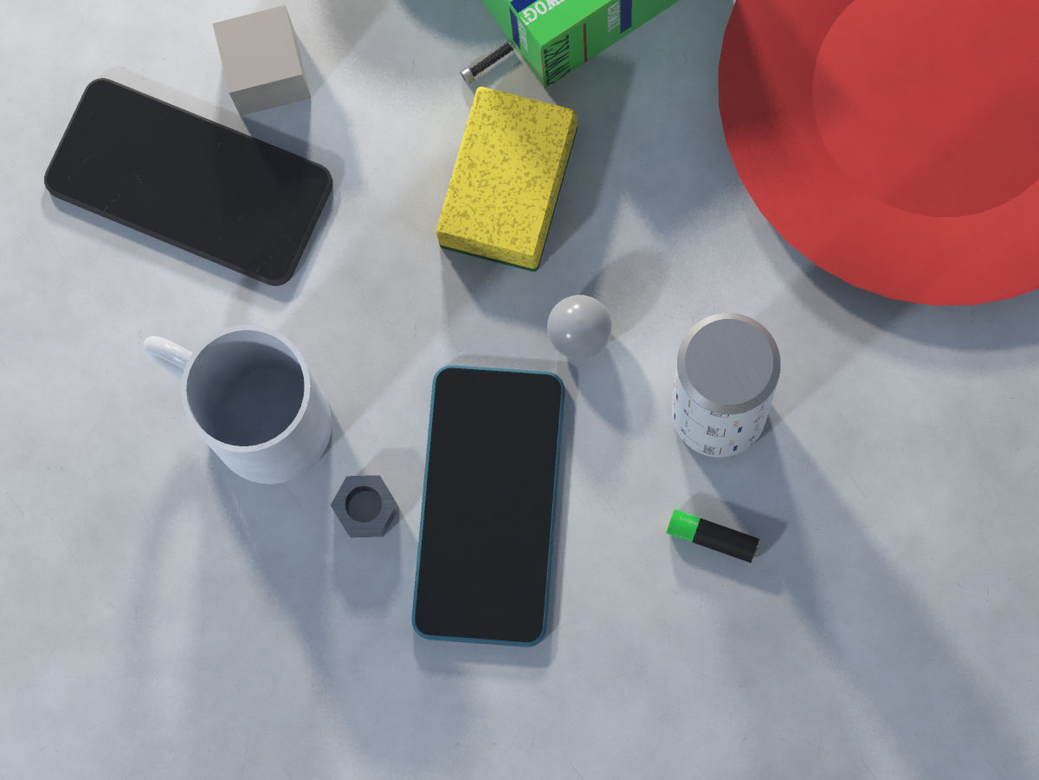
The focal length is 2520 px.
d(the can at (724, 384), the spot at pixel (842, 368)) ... 0.16 meters.
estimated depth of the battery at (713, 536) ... 1.38 meters.
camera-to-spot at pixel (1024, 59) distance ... 1.44 meters.
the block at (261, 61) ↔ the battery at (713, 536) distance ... 0.37 meters.
